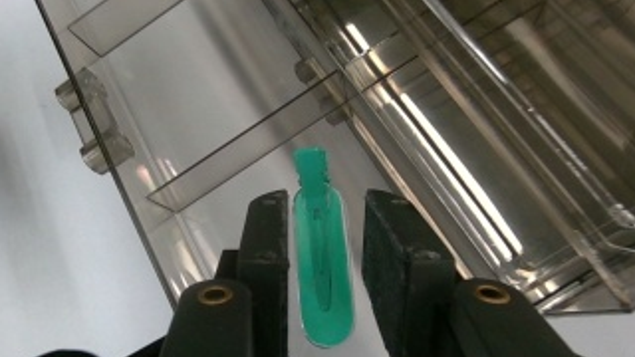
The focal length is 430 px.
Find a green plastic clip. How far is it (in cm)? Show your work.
Location: (326, 308)
Endpoints: (315, 150), (329, 346)
Size in the image = sqrt((329 - 315)**2 + (346 - 150)**2) = 196 px
Real size ~ 4.4 cm
Distance = focal length * real size / size in the image = 430 * 4.4 / 196 = 9.7 cm
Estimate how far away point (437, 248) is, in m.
0.076
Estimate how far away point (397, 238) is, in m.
0.079
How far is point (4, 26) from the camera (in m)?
0.263
